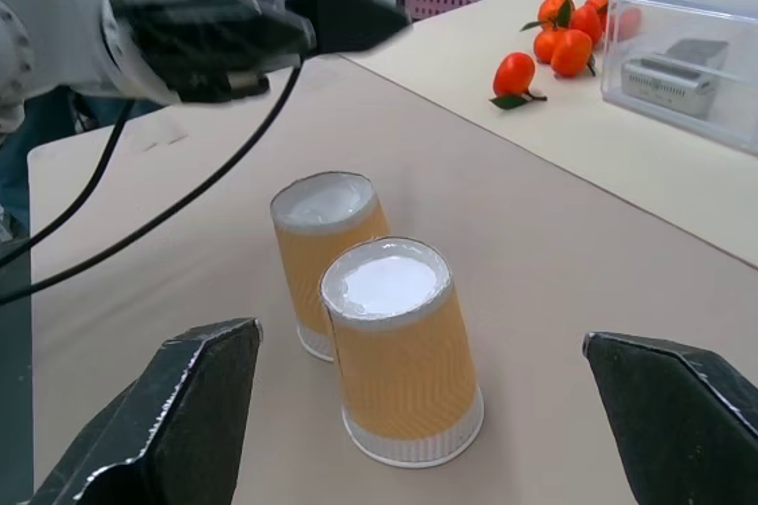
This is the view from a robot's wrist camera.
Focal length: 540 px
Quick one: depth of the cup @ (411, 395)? Approximately 21.3 centimeters.
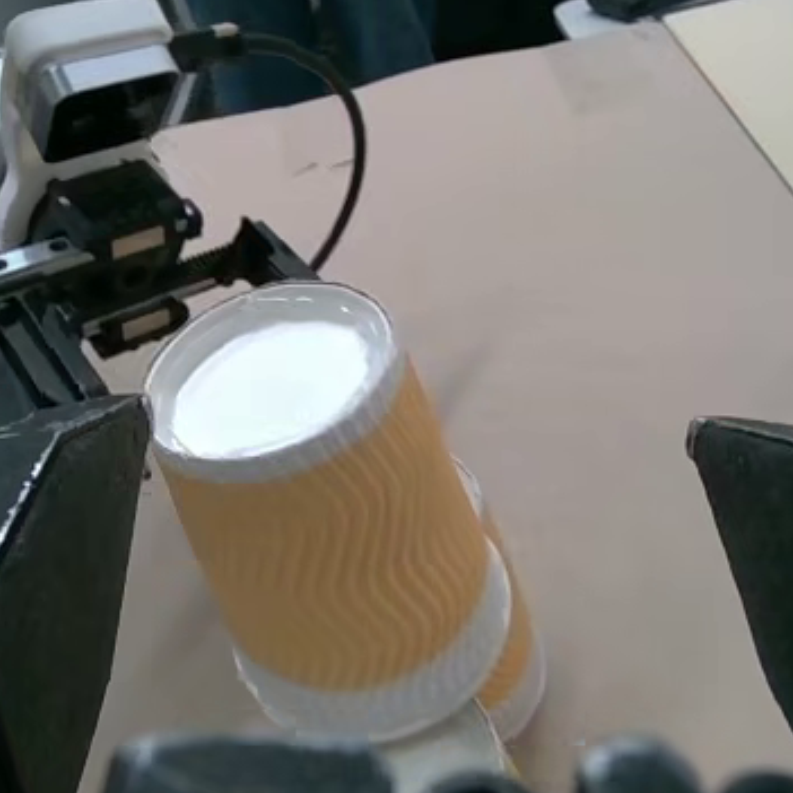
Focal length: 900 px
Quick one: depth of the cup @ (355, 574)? Approximately 19.3 centimeters.
